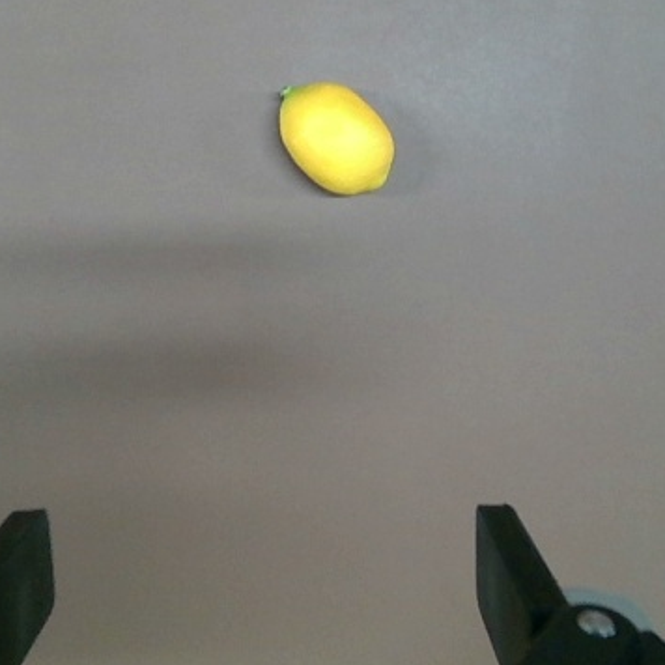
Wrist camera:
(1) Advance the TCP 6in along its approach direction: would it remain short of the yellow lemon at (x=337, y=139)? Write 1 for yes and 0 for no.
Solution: 1
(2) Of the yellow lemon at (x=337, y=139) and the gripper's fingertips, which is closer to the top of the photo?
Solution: the yellow lemon at (x=337, y=139)
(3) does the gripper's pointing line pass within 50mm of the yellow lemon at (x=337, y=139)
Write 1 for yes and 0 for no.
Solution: 0
